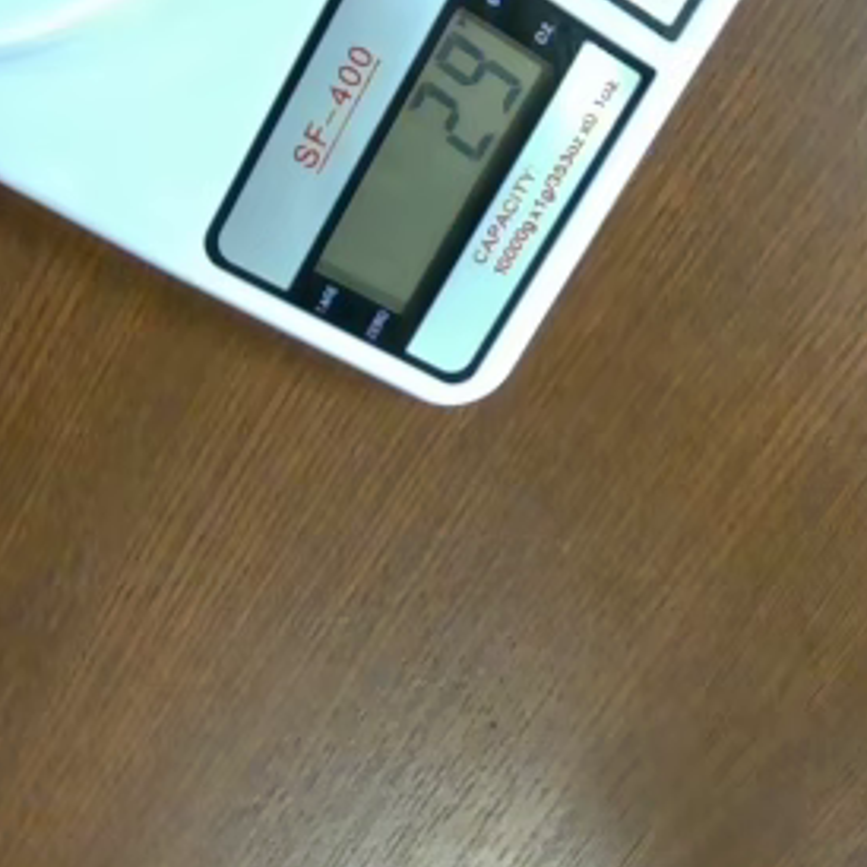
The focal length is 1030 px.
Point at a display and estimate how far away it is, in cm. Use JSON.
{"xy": [485, 80], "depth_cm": 17.9}
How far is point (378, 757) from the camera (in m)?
0.238
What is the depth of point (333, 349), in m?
0.191
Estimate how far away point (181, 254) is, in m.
0.181
